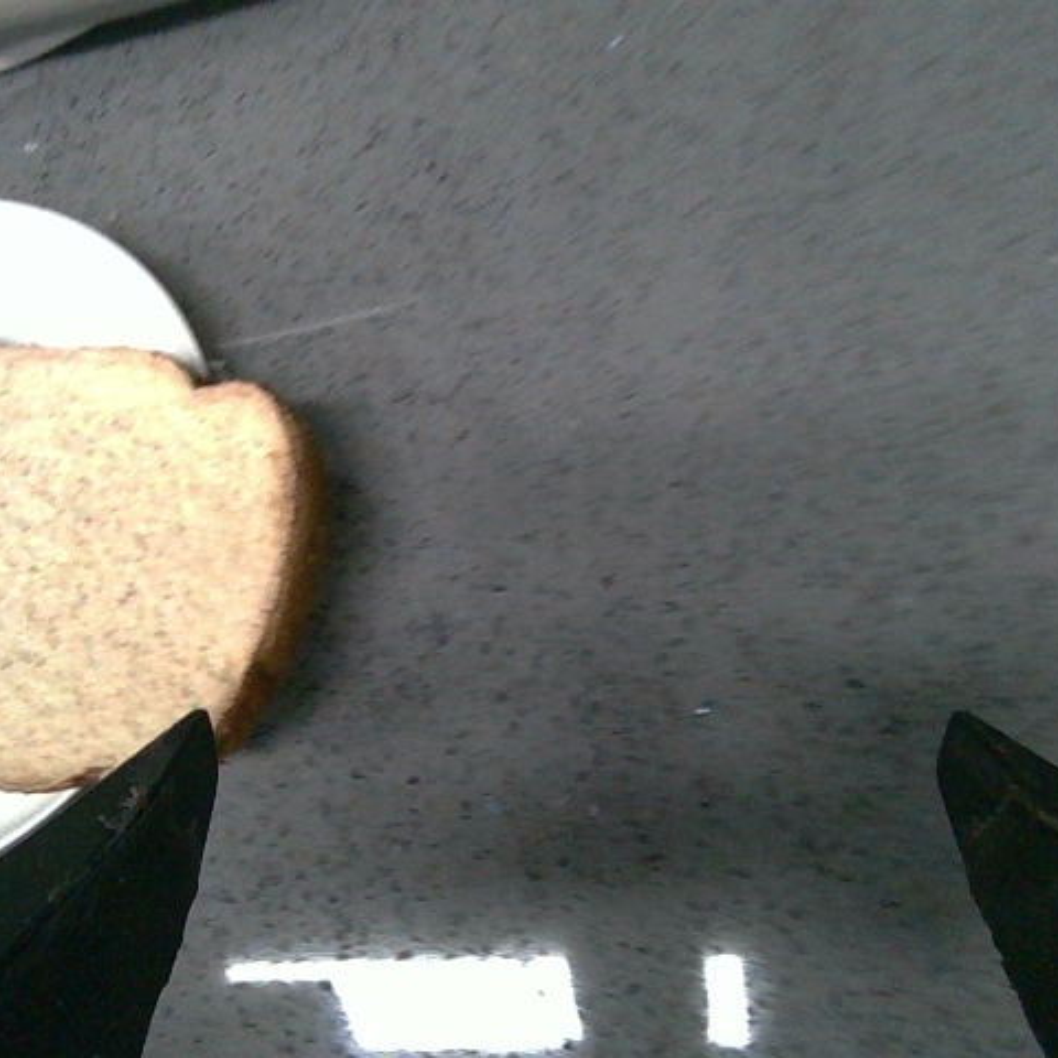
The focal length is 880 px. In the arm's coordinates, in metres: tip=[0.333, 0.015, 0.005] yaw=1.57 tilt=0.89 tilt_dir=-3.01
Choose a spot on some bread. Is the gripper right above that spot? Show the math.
Bread: pixel (51, 563)
Where the gripper would land: (591, 799)
Offset right in the picture ≈ -0.122 m
Offset up in the picture ≈ 0.049 m
Picture right, in the arm's axes = (cos(yaw), sin(yaw)) = (cos(1.57), sin(1.57)) = (0.001, 1.000)
Picture up, in the arm's axes = (-sin(yaw), cos(yaw)) = (-1.000, 0.001)
Move = offset right * picture right + offset up * picture up = -0.122 * (0.001, 1.000) + 0.049 * (-1.000, 0.001) = (-0.049, -0.122) m
Goal = tip + move = (0.333, 0.015) + (-0.049, -0.122) = (0.284, -0.107) m
Length of the move = sqrt((-0.049)^2 + (-0.122)^2) = 0.131 m
Lined up (within 0.02 m)? 0.131 >= 0.02, so no
